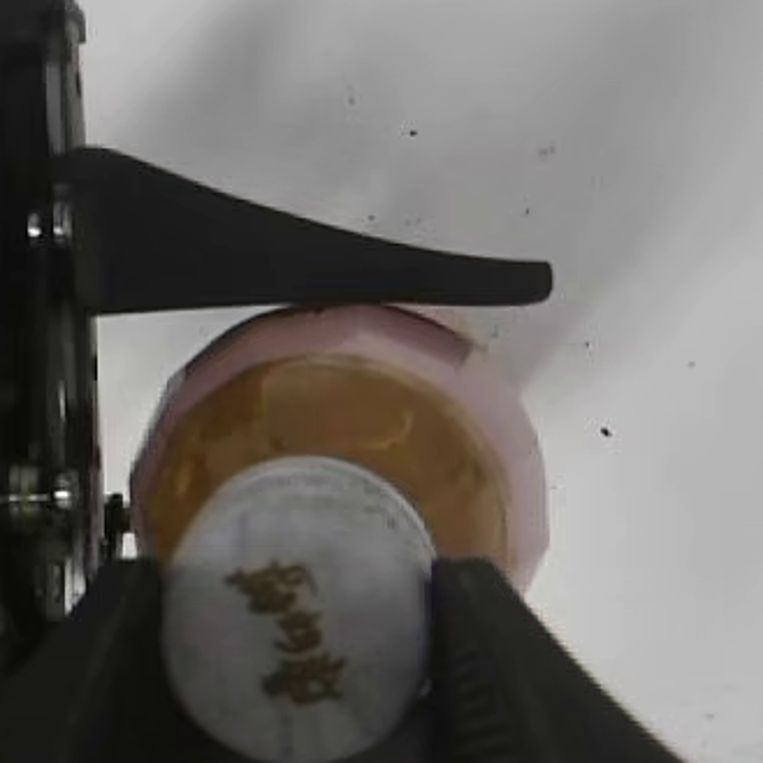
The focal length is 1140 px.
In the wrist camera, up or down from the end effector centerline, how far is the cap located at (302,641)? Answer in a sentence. Shift 1.2 cm up to line up.
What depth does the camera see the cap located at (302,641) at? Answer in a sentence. I'd say 10.2 cm.
